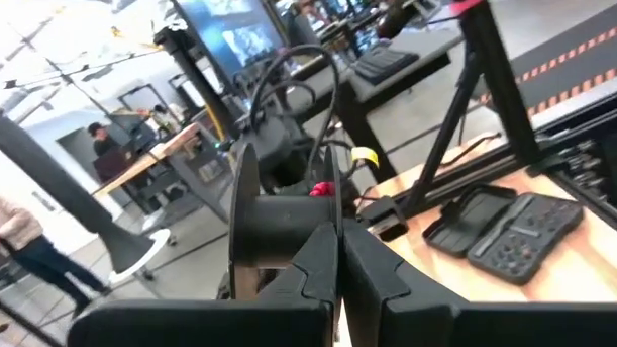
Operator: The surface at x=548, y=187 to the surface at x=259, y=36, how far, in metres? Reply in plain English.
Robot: From the surface at x=548, y=187 to the surface at x=259, y=36 it is 1.11 metres.
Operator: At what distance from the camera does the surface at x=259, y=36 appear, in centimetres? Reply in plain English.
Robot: In this image, the depth of the surface at x=259, y=36 is roughly 129 centimetres.
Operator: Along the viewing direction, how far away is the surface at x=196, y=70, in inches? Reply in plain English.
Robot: Measured from the camera, the surface at x=196, y=70 is 41 inches away.
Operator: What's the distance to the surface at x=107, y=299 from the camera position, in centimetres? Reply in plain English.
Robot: The z-distance from the camera to the surface at x=107, y=299 is 345 centimetres.
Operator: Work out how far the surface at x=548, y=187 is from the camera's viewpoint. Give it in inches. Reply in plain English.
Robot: The surface at x=548, y=187 lies at roughly 21 inches from the camera.
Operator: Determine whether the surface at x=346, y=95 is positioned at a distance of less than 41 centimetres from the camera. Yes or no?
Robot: No
